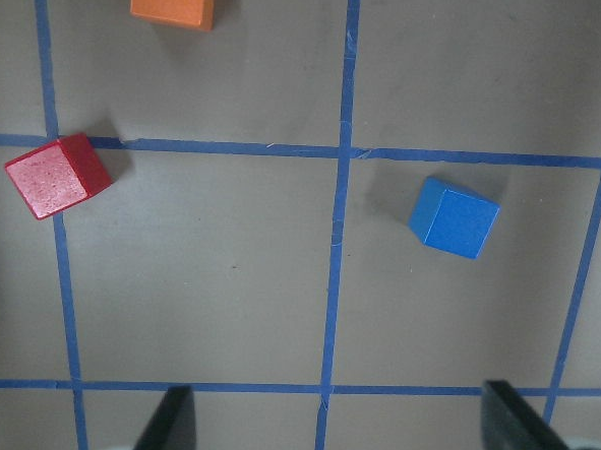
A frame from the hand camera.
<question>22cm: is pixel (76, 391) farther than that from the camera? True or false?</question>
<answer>True</answer>
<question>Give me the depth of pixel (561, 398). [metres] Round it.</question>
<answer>The camera is 0.49m from pixel (561, 398).</answer>
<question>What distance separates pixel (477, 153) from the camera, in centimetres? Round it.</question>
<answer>Maybe 41cm.</answer>
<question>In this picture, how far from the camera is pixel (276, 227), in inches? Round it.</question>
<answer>Maybe 17in.</answer>
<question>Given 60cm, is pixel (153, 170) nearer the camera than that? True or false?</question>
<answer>True</answer>
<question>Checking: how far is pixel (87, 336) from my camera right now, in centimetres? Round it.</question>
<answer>Looks like 45cm.</answer>
